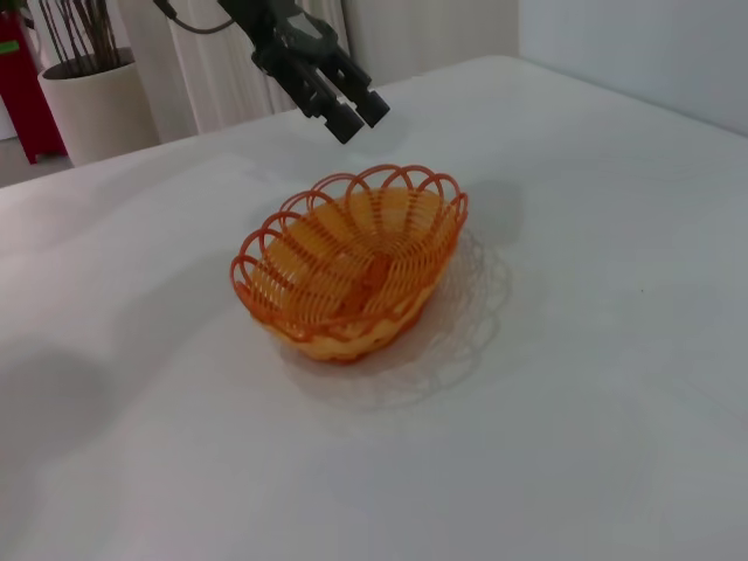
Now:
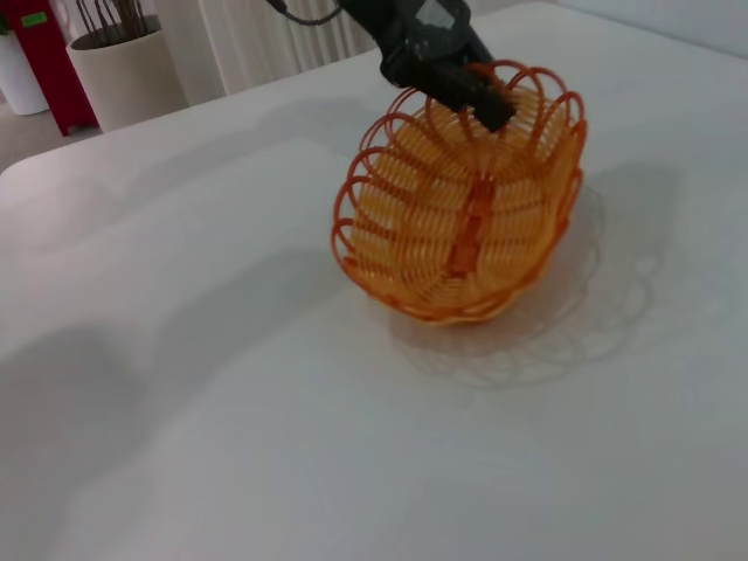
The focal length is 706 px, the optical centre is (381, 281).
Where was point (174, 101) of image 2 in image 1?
[146, 133]
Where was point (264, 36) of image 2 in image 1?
[237, 73]
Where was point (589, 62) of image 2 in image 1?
[546, 115]
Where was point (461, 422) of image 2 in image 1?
[413, 458]
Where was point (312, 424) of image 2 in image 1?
[271, 459]
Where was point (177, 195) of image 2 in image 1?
[145, 231]
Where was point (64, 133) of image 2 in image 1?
[32, 161]
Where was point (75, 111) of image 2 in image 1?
[44, 139]
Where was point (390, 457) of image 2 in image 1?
[345, 492]
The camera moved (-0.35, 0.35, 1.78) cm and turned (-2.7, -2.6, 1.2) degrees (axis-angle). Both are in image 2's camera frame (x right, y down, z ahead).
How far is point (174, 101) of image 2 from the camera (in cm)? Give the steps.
Same point in image 1: (146, 133)
Lens distortion: small
With the camera's turn undone = (146, 133) rotated by (2.7, 2.6, -1.2) degrees = (175, 105)
Shift in y = 105 - 101 = 4 px, too small to triangulate
Depth ~ 193.7 cm
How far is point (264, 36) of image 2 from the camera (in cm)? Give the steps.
Same point in image 1: (237, 73)
Lens distortion: small
With the camera's turn undone = (237, 73) rotated by (2.7, 2.6, -1.2) degrees = (264, 41)
Shift in y = 41 - 36 = 5 px, too small to triangulate
Depth ~ 180.8 cm
